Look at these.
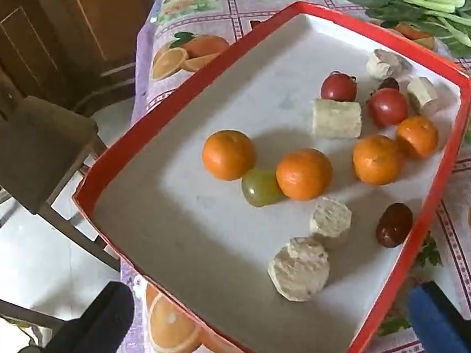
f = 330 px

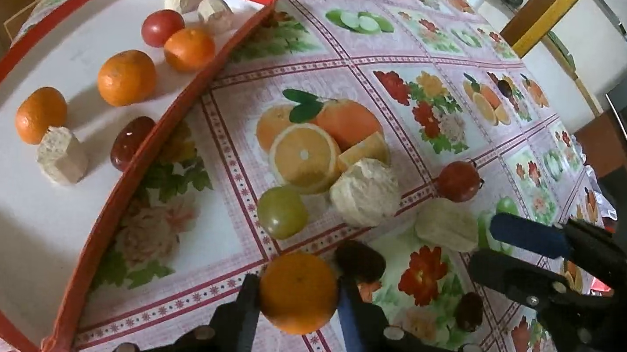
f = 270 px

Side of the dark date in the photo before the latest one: right.
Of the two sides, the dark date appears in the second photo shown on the left.
